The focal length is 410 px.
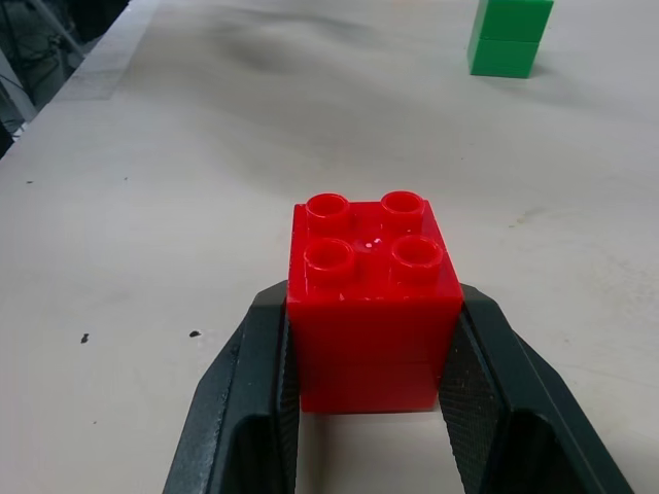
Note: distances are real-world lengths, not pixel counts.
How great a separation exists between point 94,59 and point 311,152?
16.6 centimetres

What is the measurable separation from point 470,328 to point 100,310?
96mm

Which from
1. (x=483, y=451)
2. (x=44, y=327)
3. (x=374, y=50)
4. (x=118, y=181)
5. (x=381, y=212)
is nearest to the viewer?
(x=483, y=451)

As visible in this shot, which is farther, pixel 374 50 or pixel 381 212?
pixel 374 50

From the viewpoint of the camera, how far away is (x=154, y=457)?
0.278 feet

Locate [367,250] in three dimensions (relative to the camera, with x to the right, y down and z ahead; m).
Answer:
(0.008, 0.001, 0.080)

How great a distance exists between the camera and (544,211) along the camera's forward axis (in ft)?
0.451

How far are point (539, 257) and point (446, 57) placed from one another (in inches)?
6.00

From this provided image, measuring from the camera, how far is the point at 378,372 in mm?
80

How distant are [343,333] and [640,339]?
0.271 feet

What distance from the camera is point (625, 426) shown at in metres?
0.088

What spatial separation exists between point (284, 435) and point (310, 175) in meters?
0.106

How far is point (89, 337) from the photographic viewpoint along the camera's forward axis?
105 mm

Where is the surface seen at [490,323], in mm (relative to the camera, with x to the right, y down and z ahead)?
(28, 13, 70)

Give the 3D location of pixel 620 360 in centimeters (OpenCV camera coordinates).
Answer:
(7.2, 2.8, 9.9)

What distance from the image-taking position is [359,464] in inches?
3.31

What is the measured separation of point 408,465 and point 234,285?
2.51 inches

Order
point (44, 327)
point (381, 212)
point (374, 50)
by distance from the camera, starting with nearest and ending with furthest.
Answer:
point (381, 212) < point (44, 327) < point (374, 50)

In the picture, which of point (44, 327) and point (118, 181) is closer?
point (44, 327)

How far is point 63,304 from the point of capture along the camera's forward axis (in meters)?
0.113

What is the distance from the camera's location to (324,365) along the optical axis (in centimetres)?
7.9

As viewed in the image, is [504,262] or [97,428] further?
[504,262]

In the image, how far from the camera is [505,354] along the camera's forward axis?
65 mm
